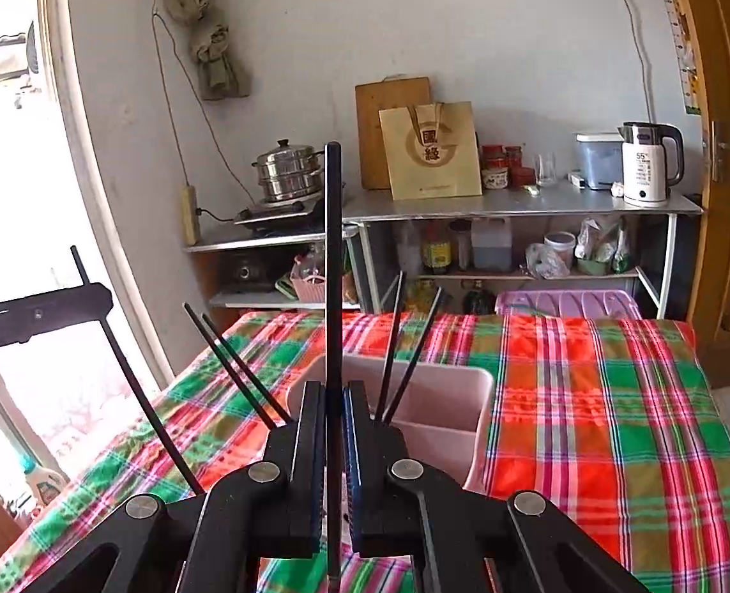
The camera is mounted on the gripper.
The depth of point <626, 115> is forty-five inches.
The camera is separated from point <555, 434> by fourteen inches.
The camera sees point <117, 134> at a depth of forty-four inches.
